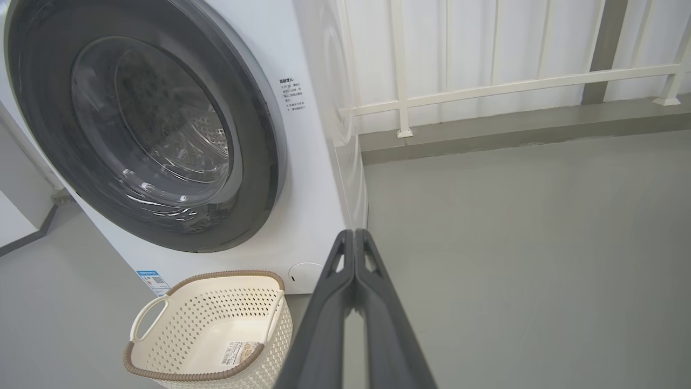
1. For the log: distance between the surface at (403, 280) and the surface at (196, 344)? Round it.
50 centimetres.
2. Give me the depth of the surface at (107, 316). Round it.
73 centimetres.
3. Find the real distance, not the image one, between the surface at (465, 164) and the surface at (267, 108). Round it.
91 centimetres.
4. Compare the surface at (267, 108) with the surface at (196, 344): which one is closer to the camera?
The surface at (267, 108).
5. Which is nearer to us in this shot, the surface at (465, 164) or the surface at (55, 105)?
The surface at (55, 105).
